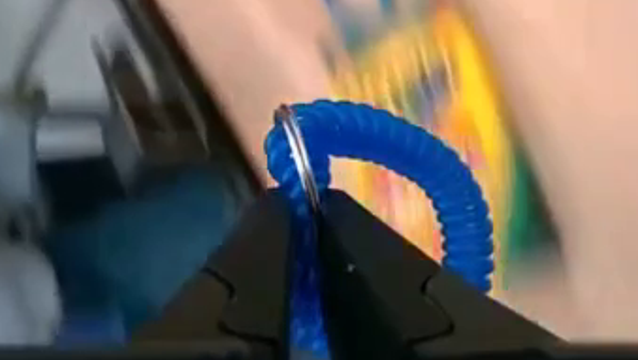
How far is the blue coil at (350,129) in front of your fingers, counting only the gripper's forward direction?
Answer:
0.2 inches.
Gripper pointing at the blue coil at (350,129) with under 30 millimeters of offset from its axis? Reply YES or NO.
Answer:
YES.
